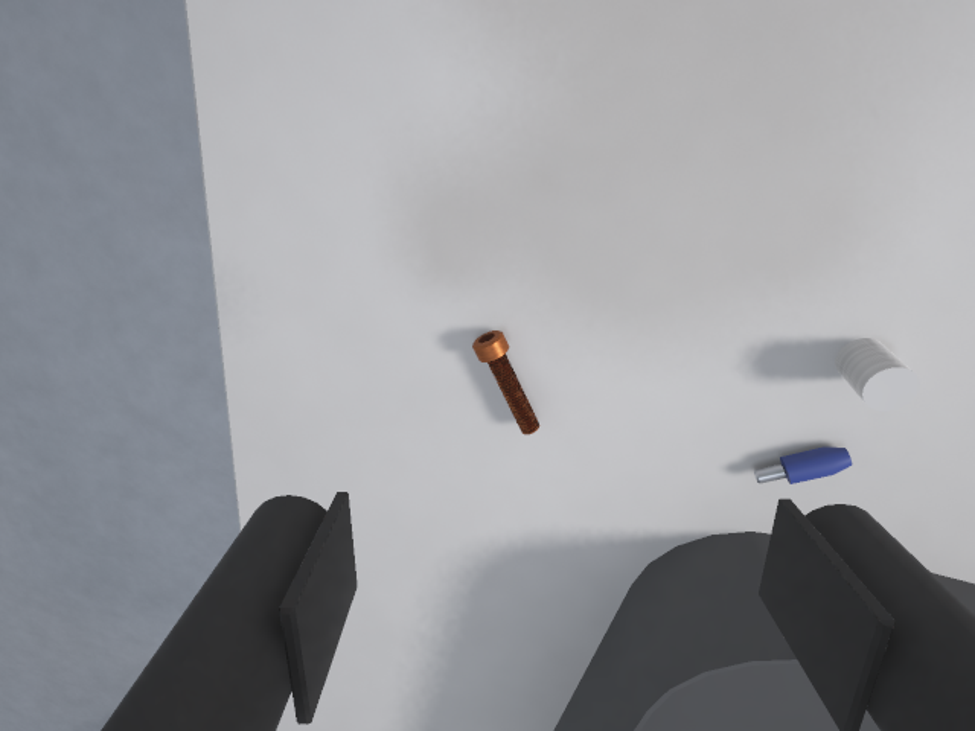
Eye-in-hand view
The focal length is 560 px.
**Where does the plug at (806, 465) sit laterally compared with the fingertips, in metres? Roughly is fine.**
right 0.11 m

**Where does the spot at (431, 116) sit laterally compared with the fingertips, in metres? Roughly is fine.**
left 0.03 m

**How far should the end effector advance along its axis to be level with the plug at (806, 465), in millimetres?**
111 mm

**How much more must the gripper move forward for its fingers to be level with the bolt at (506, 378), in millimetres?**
118 mm

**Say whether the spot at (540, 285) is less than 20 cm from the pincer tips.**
yes

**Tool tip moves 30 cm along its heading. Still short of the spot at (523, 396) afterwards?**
no

